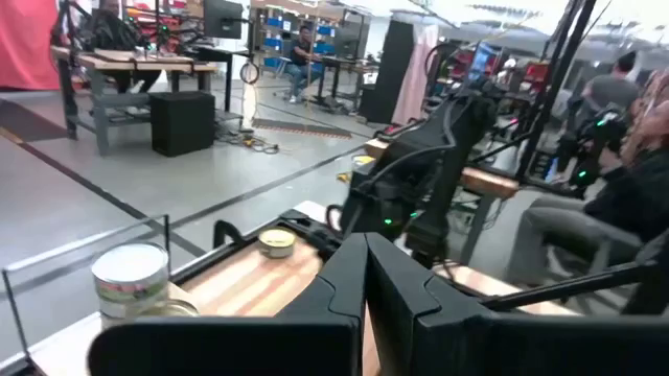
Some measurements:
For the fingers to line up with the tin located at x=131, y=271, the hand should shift 268 millimeters left.
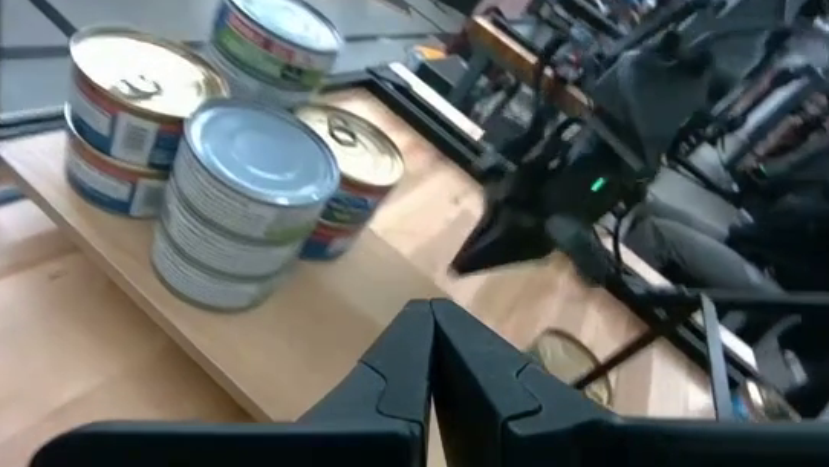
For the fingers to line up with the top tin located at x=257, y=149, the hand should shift 80 millimeters left.
